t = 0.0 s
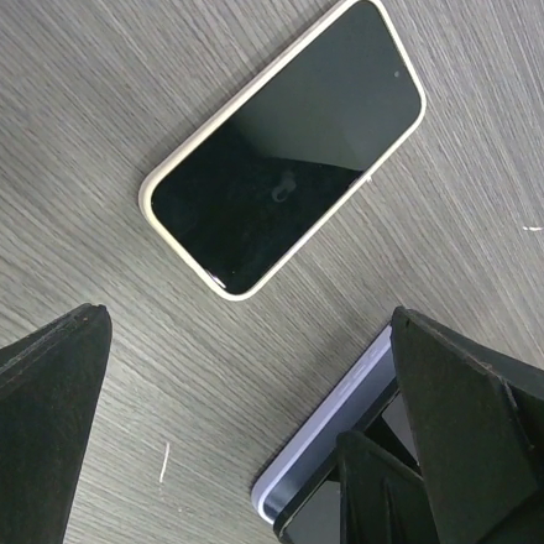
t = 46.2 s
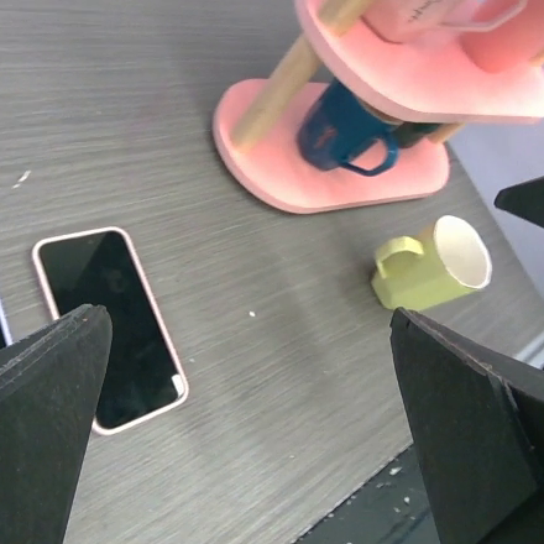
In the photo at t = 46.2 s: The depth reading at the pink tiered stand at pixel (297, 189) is 54.0cm.
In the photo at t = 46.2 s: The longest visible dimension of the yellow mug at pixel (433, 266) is 12.7cm.
